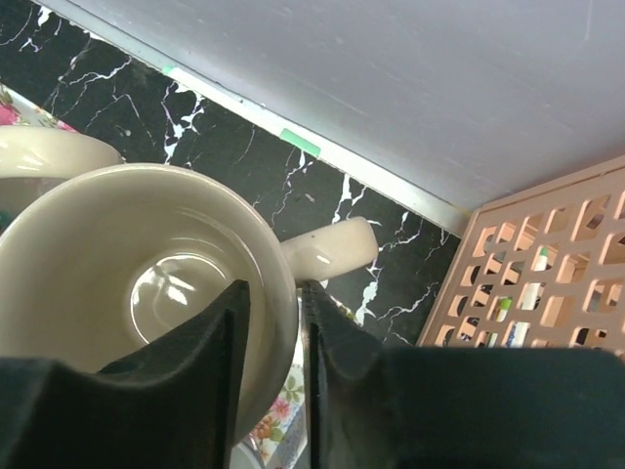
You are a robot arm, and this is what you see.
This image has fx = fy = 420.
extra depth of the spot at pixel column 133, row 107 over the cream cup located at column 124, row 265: 111 mm
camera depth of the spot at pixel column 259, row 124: 286 mm
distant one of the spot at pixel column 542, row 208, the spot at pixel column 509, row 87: the spot at pixel column 542, row 208
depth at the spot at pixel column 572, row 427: 31 mm
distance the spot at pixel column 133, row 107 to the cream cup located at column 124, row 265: 152 mm
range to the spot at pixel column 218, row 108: 280 mm
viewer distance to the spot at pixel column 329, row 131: 291 mm
